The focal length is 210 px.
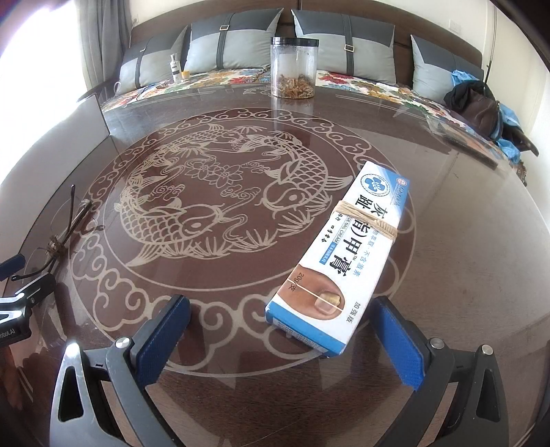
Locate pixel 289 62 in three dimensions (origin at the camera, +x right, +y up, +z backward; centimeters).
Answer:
(1.8, 29.4, -26.8)

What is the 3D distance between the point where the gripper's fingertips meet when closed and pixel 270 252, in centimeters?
2.7

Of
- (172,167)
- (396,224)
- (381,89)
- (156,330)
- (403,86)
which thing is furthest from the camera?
(403,86)

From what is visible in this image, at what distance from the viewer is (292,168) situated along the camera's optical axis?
187mm

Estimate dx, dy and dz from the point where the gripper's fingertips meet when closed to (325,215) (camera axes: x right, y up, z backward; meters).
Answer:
(0.033, 0.052, -0.024)

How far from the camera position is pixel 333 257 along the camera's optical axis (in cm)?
10.6

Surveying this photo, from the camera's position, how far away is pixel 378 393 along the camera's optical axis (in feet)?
0.27

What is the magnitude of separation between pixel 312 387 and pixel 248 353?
1.50 inches

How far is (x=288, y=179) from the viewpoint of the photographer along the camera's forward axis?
177 mm

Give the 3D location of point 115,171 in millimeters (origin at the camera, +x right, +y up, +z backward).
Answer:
(-208, 82, -201)

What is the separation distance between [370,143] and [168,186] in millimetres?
231

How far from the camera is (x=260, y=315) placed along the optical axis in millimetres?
111

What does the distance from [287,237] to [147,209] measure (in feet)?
0.41

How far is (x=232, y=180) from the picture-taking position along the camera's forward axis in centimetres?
17.7

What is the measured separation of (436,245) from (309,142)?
165 millimetres

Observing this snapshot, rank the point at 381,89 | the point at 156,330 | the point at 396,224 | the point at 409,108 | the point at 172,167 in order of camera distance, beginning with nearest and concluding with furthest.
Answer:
the point at 156,330 → the point at 396,224 → the point at 172,167 → the point at 409,108 → the point at 381,89

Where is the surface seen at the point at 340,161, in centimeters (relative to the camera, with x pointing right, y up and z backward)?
(6.2, 7.4, -19.5)

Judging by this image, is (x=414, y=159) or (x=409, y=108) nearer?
(x=414, y=159)

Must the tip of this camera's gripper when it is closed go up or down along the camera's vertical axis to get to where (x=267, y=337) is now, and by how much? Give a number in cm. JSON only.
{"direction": "down", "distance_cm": 1.8}

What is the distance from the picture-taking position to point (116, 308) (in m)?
0.11

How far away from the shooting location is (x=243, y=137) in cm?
22.5

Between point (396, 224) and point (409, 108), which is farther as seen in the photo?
point (409, 108)

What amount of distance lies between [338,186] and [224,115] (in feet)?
0.70

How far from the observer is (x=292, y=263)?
0.428ft

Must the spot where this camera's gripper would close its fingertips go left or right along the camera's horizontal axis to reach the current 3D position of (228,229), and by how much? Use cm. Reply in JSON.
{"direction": "left", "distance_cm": 3.6}

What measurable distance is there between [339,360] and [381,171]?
0.14m

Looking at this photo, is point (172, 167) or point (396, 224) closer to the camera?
point (396, 224)
